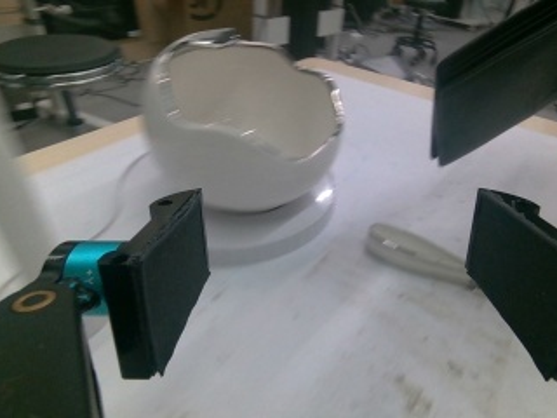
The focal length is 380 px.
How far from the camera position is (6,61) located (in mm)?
924

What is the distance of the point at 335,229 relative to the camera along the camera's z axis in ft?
0.923

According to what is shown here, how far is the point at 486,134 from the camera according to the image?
9.74 inches

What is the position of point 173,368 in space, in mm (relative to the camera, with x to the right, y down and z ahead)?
(-52, 80, 192)

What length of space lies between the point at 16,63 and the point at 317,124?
3.060 feet

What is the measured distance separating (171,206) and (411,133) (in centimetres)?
38.1

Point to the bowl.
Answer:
(241, 131)

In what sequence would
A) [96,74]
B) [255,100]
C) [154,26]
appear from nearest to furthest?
[255,100]
[96,74]
[154,26]

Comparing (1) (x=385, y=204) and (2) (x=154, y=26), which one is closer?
(1) (x=385, y=204)

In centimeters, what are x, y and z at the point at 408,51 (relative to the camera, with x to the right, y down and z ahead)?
(103.5, -125.7, 293.6)

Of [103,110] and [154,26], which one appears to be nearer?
[103,110]

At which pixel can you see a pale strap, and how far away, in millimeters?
[418, 249], 251 millimeters

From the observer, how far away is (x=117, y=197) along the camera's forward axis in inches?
11.24

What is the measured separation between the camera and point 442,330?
8.31 inches

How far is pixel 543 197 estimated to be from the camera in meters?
0.324

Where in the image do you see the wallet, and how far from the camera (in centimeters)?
[519, 79], 21.4 centimeters

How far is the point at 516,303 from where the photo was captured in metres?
0.082

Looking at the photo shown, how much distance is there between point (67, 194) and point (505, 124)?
328 millimetres

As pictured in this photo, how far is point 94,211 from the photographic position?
0.284 metres

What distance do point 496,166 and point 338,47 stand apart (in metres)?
2.757
